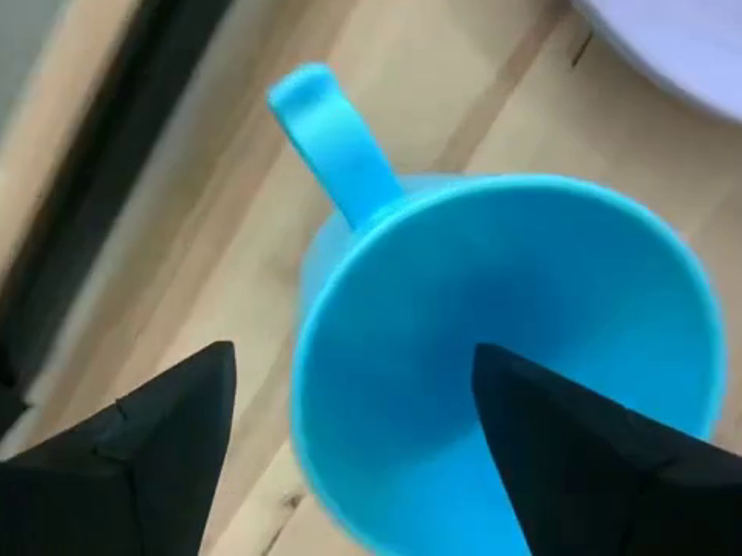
**Work out how much the end effector should move sideways and vertically to point at the lavender plate at pixel [716, 62]. (Unit: m) Roughly is fine.**
right by 0.12, up by 0.07

